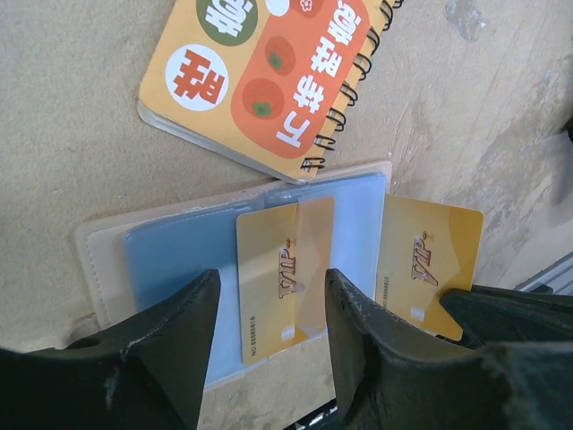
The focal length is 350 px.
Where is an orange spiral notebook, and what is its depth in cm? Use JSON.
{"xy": [252, 80], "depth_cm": 13.1}
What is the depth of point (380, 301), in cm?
23.1
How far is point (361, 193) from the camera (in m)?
0.187
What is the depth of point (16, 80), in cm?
10.5
